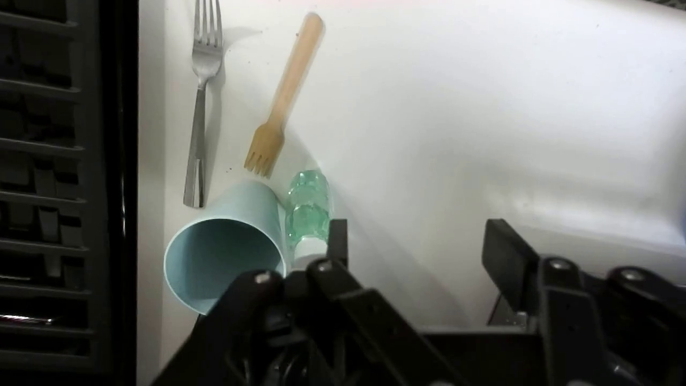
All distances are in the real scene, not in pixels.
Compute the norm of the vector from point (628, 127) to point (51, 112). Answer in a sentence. The estimated distance from point (51, 112) to point (628, 127) is 57.7 cm.
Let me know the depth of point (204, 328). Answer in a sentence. Point (204, 328) is at a depth of 9.5 cm.
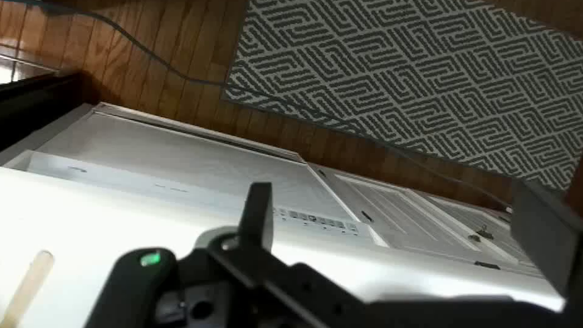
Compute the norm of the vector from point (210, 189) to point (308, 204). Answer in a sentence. The estimated distance from point (308, 204) to point (210, 189) is 20.3 cm.
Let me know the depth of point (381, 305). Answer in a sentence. Point (381, 305) is at a depth of 8.4 cm.
